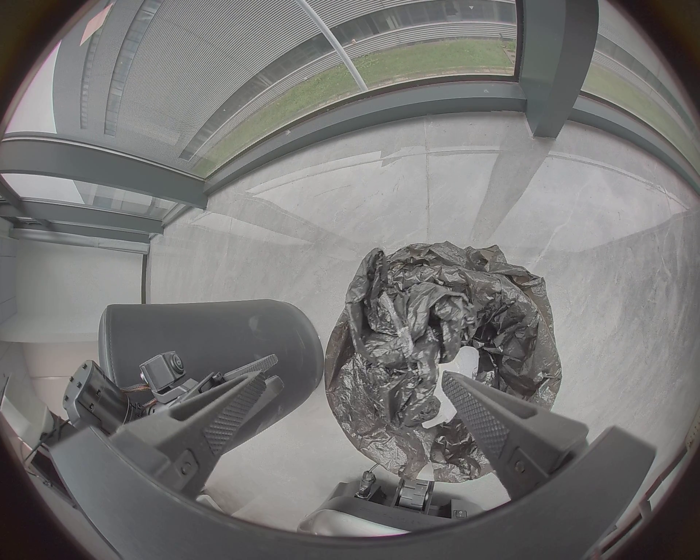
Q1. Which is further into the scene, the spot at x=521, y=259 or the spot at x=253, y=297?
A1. spot at x=253, y=297

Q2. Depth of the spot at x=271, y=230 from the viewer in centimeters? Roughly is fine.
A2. 57

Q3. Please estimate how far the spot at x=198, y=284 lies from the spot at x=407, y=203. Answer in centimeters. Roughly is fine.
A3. 106

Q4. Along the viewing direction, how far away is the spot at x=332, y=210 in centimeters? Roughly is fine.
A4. 47

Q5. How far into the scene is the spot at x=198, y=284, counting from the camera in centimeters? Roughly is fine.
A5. 85

